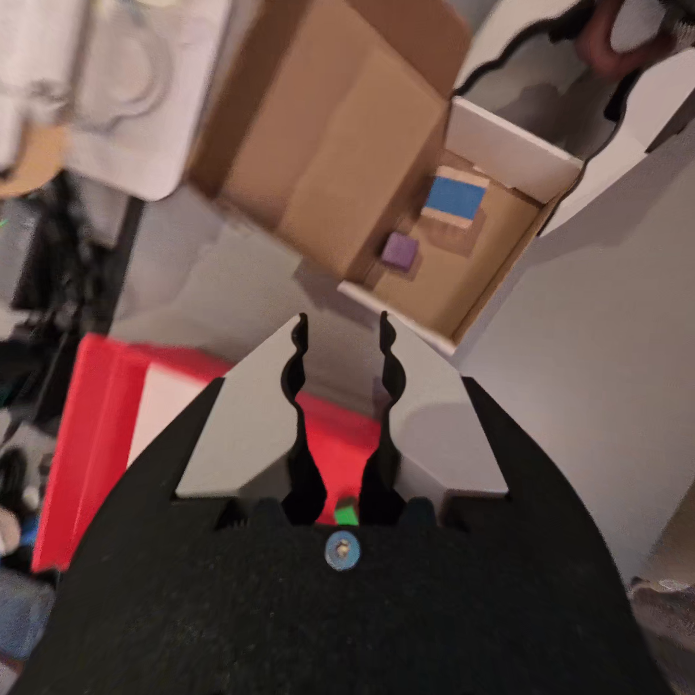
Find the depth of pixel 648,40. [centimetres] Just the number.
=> 16.3
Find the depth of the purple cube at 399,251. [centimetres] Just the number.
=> 24.7
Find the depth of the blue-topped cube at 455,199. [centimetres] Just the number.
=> 22.3
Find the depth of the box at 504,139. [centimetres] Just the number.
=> 21.0
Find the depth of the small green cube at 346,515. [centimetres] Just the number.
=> 27.7
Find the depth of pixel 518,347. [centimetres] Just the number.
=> 26.0
